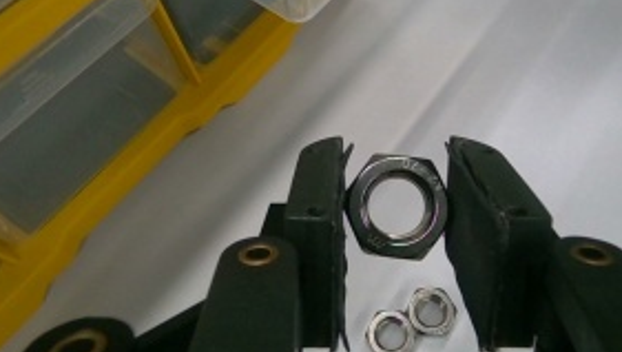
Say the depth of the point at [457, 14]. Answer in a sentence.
The camera depth at the point at [457, 14] is 30.1cm.

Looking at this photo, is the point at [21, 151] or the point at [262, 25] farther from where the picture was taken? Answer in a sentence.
Of the point at [21, 151] and the point at [262, 25], the more distant from the viewpoint is the point at [262, 25].

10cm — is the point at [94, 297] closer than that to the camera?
No.

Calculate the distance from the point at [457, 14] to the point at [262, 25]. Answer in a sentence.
A straight line from the point at [457, 14] to the point at [262, 25] would be 12.6cm long.

